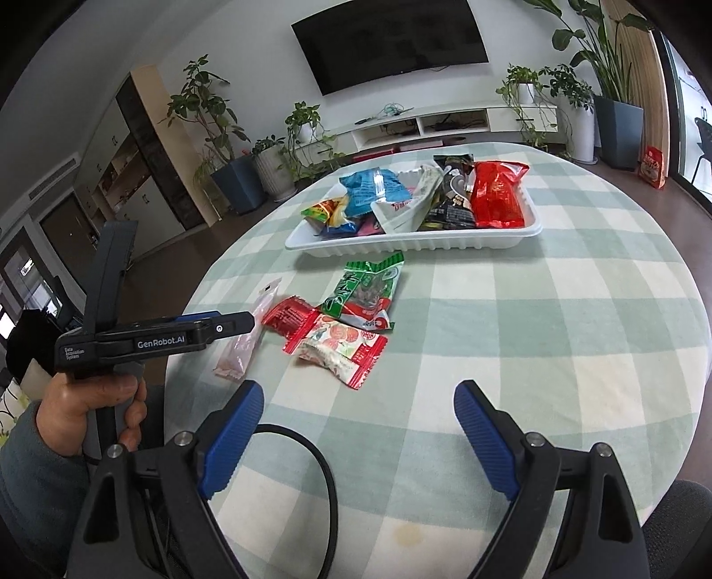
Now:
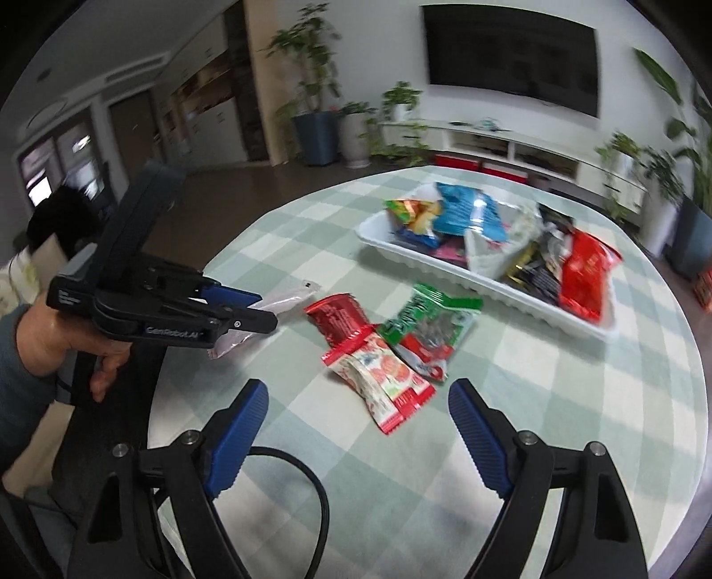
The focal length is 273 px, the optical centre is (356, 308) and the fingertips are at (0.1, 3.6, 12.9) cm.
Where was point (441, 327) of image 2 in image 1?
[376, 288]
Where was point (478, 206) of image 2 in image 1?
[379, 181]
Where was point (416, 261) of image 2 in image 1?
[340, 247]
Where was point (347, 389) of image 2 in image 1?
[313, 367]
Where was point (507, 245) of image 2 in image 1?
[412, 201]
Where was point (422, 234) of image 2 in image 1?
[341, 225]
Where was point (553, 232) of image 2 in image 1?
[452, 172]
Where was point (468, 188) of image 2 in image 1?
[366, 170]
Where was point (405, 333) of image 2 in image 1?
[343, 302]
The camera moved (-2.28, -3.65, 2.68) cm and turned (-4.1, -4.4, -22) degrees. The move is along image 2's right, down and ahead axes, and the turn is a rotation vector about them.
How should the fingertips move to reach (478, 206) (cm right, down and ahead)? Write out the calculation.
Match in image 1: (379, 181)
Lens distortion: too large to triangulate
Depth by eye ≈ 24.5 cm
Right of the camera ≈ 12.4 cm
Down from the camera ≈ -10.4 cm
Offset = (right, down, depth) - fingertips = (12.4, -10.4, 24.5) - (0.1, 3.6, 12.9) = (12.3, -14.0, 11.6) cm
Between the fingers? no
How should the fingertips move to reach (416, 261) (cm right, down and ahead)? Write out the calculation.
Match in image 1: (340, 247)
Lens distortion: small
Corrected for the turn = (340, 247) rotated by (4.1, 4.4, 22) degrees = (389, 229)
Disparity in y = 229 - 261 = -32 px
Pixels from centre = 229 - 308 = -79 px
Depth = (focal length × move down - pixels from centre × move ahead) / disparity = (273 × (-3.65) - (-79) × 2.68) / (-32) = (-996.45 - (-211.72)) / (-32) = -784.73 / (-32) = 24.5 cm
Right of the camera = (x - centre x) × depth / focal length = (416 - 356) × 24.5 / 273 = 5.4 cm
Down from the camera = (y - centre y) × depth / focal length = (261 - 308) × 24.5 / 273 = -4.2 cm
Offset = (right, down, depth) - fingertips = (5.4, -4.2, 24.5) - (0.1, 3.6, 12.9) = (5.3, -7.8, 11.6) cm
Between the fingers? no
